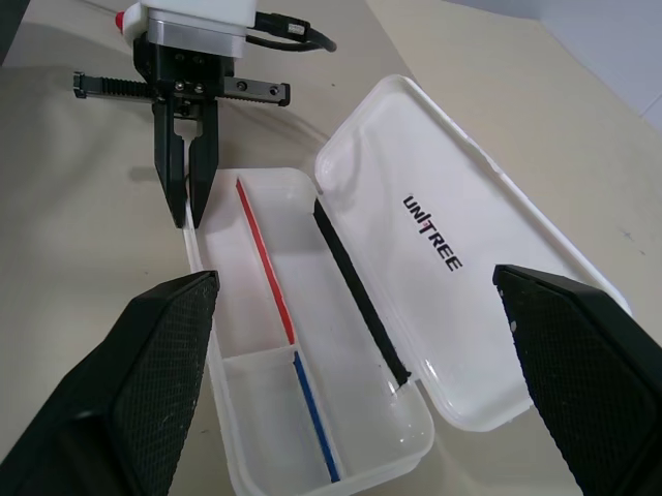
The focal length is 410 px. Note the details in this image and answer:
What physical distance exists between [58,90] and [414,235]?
262 millimetres

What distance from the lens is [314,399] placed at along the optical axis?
19.2 cm

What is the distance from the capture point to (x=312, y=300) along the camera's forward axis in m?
0.23

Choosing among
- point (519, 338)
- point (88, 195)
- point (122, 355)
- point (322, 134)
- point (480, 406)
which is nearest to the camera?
point (122, 355)

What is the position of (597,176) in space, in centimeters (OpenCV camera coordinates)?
(28.8, -7.5, 43.0)

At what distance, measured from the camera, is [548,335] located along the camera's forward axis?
79mm

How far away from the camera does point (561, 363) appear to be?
0.07 meters

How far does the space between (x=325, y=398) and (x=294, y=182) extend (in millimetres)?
145

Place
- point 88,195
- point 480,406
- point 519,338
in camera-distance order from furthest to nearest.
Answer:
point 88,195 → point 480,406 → point 519,338

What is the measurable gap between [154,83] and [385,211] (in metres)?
0.14

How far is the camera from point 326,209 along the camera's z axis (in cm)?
26.2

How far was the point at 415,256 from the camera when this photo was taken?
21.2 centimetres

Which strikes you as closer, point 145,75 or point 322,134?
point 145,75

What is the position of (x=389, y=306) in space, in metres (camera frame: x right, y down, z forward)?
(0.033, 0.031, 0.216)

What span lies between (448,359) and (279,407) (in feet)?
0.27

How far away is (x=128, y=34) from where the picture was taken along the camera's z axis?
0.20 meters

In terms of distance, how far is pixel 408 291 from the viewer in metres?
0.21

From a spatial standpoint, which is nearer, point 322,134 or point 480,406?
point 480,406

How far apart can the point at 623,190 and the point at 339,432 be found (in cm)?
41.3

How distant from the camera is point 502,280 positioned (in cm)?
10.0

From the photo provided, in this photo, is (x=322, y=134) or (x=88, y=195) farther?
(x=322, y=134)

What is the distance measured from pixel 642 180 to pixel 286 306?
17.92 inches

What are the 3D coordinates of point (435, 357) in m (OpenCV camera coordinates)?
(0.052, 0.053, 0.194)
